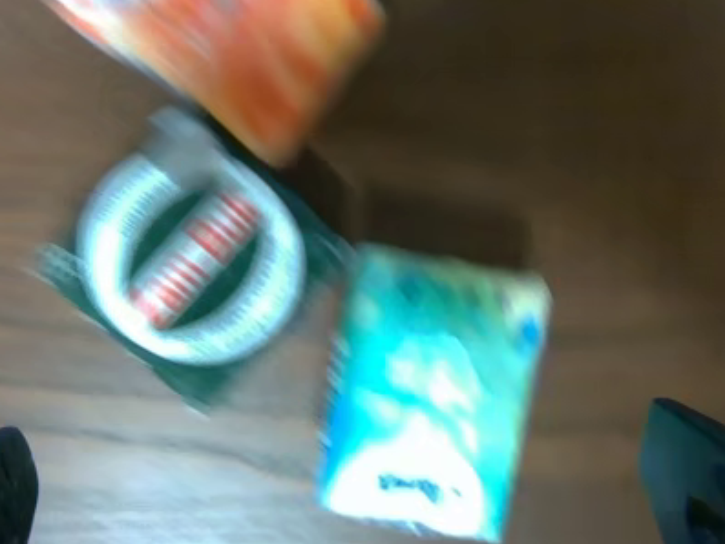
(1) Suppose the image is cut in two down the middle and only the left piece is saved. Is the round pack near 190,260 in the saved piece?
Solution: yes
(2) If an object sitting exactly at the photo's centre swapped places with the orange packet near 221,28, which way would that object move, right or left?
Solution: left
(3) If this image loads line by line from the top down, which of the round pack near 190,260 or the teal packet near 428,393 appears on screen first?
Solution: the round pack
(4) If this image were projected onto a thin screen and watched from in front of the screen, would the teal packet near 428,393 appear to the left or right of the round pack near 190,260?
Solution: right
